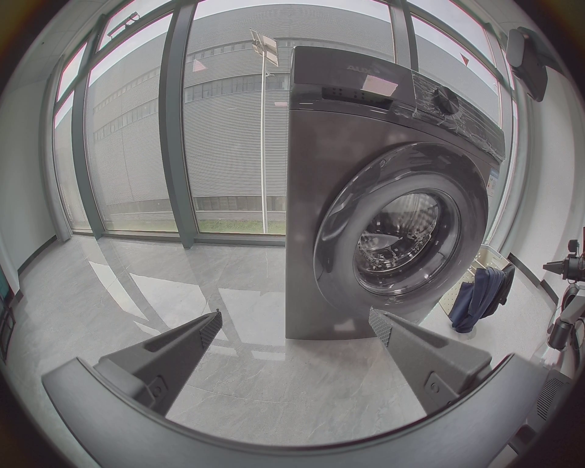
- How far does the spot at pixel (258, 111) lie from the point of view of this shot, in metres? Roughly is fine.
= 0.79
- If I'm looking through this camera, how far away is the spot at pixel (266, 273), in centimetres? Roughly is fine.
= 91
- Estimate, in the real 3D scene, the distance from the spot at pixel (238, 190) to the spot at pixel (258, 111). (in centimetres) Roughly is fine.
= 52
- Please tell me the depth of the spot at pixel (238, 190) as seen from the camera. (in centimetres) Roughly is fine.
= 103
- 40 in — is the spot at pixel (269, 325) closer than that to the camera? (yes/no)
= yes
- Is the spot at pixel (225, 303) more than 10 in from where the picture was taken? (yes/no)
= yes
